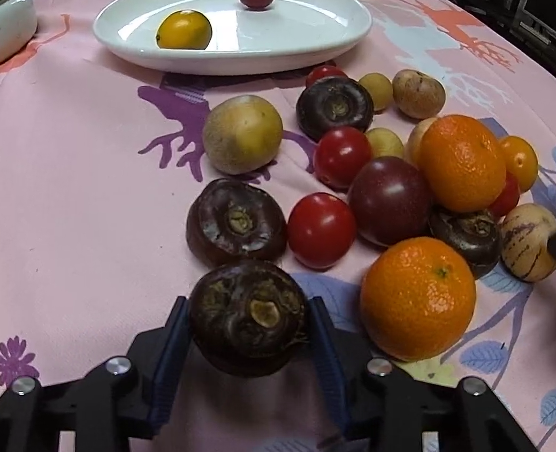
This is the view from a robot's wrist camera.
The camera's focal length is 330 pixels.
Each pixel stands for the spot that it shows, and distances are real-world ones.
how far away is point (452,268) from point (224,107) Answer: 122 millimetres
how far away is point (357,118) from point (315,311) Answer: 113 millimetres
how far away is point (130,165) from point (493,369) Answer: 211 millimetres
